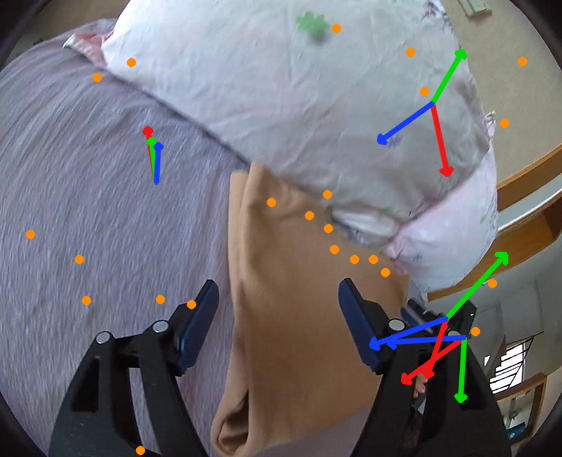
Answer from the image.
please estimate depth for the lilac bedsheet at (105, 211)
approx. 0.117 m

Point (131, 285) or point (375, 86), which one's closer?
point (131, 285)

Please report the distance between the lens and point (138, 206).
approx. 0.138 m

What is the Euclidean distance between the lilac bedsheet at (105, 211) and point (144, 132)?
approx. 0.087 m

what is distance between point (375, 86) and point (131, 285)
approx. 0.267 m

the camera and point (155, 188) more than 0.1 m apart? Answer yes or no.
yes

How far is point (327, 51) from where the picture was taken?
approx. 0.138 m

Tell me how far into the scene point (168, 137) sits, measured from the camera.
approx. 0.175 m

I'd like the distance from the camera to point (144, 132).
approx. 0.158 m

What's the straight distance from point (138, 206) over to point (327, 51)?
approx. 0.202 m

